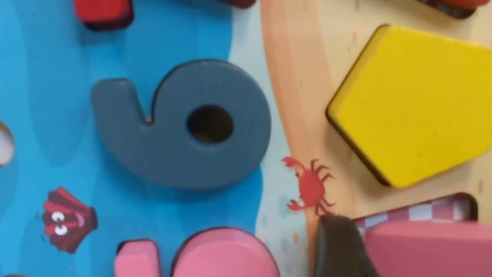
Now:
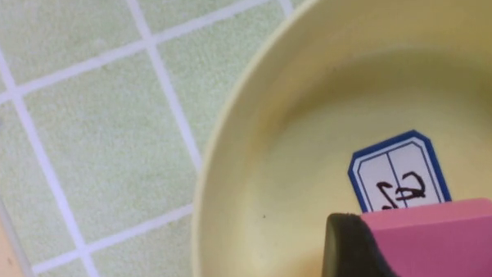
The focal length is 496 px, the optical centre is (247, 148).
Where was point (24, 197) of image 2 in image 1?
out of view
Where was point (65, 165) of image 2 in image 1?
out of view
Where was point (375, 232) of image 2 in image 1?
on the gripper
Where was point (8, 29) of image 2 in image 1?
out of view
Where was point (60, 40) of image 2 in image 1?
out of view
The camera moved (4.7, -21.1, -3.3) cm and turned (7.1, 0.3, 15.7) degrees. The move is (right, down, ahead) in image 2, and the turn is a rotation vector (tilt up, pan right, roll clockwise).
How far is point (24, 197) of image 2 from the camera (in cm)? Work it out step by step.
Same point in image 1: out of view, so can't triangulate
Estimated depth ≈ 17.0 cm
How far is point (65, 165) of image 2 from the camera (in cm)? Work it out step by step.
Same point in image 1: out of view, so can't triangulate
Estimated depth ≈ 17.0 cm
